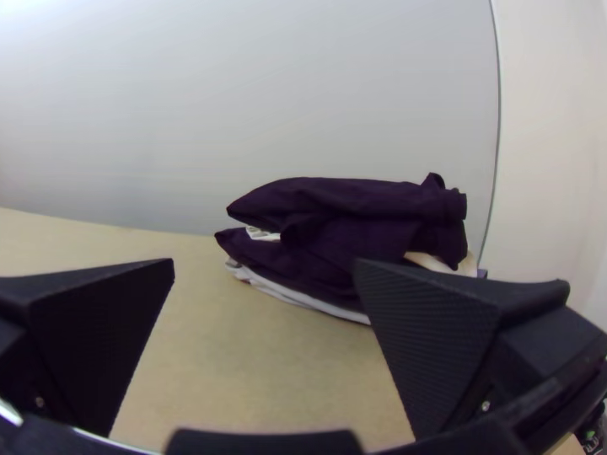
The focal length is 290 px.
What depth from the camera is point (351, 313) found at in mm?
321

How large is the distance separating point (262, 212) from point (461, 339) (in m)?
0.335

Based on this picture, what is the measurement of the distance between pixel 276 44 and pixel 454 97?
0.461 meters

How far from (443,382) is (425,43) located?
2.474 ft

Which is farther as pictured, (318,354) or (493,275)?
(493,275)

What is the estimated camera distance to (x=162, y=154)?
0.628 metres

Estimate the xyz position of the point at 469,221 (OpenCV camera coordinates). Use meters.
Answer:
(0.463, -0.004, 0.714)

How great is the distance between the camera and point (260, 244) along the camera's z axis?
1.215 ft

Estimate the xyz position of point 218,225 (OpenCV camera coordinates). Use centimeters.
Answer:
(-20.5, -0.3, 68.7)

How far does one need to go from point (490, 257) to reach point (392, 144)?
46.9 cm

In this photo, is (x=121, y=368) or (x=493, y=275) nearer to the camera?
(x=121, y=368)

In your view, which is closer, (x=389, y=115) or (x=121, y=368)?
(x=121, y=368)

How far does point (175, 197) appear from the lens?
0.662 meters

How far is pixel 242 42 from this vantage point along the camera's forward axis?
55.4 centimetres

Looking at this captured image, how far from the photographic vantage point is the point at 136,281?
0.248ft

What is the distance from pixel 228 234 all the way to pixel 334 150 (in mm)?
361

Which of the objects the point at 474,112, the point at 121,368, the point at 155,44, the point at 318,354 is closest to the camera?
the point at 121,368

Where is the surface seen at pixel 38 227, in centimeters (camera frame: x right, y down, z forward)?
(-60.4, 2.2, 46.0)

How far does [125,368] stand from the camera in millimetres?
68

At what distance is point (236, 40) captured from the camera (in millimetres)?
551

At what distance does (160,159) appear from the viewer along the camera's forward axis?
63.1cm

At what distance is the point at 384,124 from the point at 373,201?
396mm

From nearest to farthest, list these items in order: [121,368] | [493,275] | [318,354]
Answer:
[121,368]
[318,354]
[493,275]
